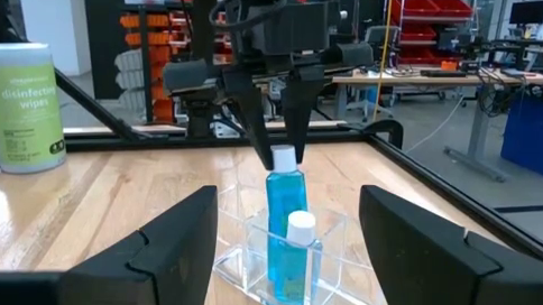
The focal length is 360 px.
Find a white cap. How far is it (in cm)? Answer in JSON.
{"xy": [301, 219], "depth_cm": 30.5}
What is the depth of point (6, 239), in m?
0.423
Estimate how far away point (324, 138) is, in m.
0.790
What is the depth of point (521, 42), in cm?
466.7
